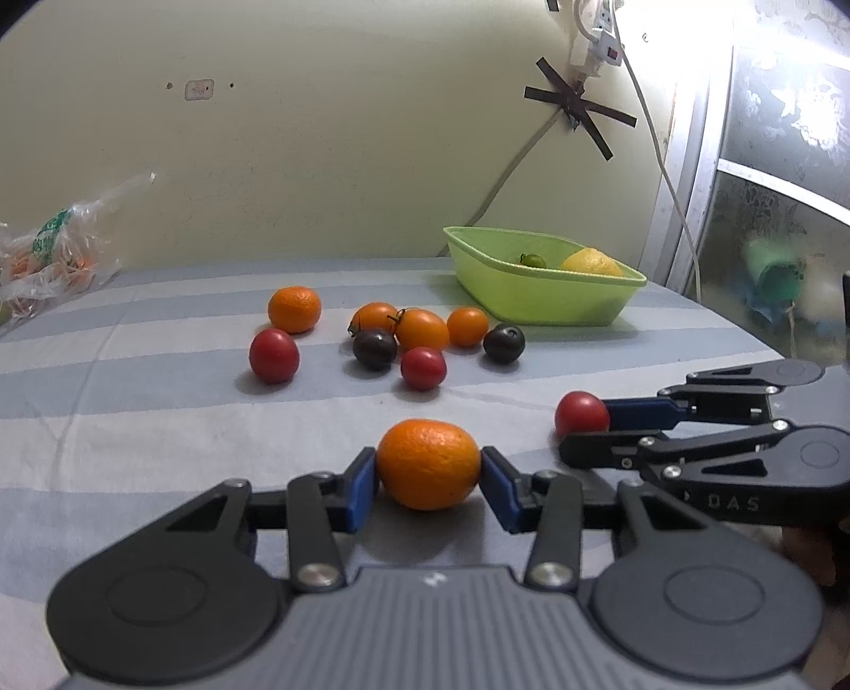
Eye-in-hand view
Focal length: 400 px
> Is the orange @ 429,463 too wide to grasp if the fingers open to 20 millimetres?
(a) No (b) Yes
(b)
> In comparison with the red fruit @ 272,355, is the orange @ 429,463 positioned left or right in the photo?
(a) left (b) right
(b)
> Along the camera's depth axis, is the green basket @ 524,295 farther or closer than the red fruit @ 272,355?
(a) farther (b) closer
(a)
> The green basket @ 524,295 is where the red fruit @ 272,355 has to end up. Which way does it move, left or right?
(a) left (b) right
(b)
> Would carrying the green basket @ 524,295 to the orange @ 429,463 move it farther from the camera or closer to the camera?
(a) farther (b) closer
(b)
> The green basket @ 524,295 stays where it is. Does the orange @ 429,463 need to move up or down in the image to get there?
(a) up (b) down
(a)
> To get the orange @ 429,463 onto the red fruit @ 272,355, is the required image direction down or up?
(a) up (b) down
(a)
